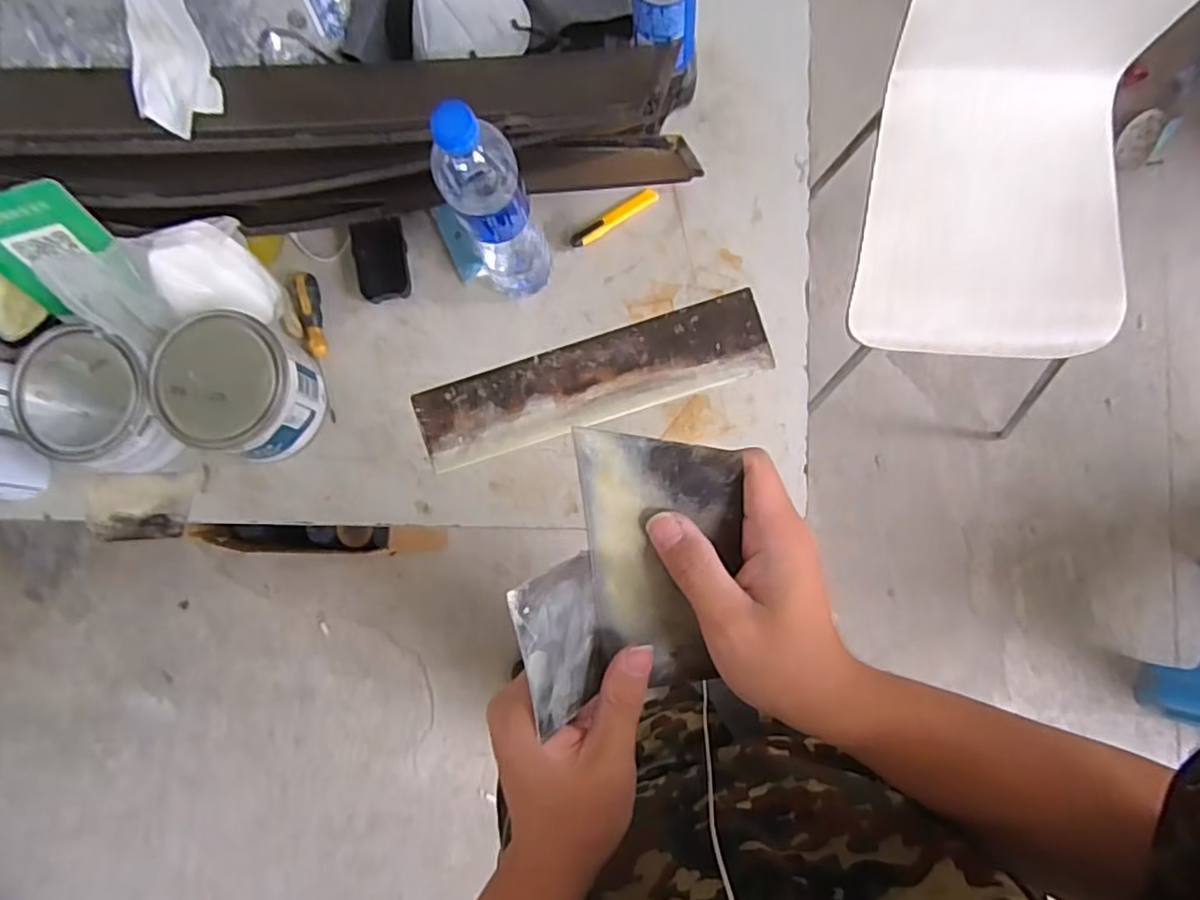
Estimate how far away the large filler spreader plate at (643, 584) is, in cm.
31.3
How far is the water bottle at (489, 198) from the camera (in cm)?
56.8
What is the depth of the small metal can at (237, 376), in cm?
64.6
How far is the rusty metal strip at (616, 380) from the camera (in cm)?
67.4
